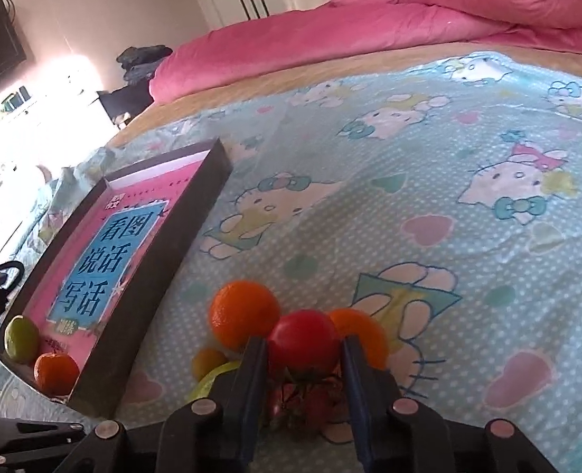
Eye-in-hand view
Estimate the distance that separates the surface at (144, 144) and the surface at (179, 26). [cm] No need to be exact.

The distance is about 270 cm.

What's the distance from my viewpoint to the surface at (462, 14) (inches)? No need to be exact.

19 in.

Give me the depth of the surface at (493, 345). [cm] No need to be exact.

It's about 13 cm away.

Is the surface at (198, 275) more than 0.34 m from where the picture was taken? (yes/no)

No

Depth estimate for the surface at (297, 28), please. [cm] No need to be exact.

Around 66 cm.

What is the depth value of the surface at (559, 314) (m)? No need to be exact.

Close to 0.12 m.

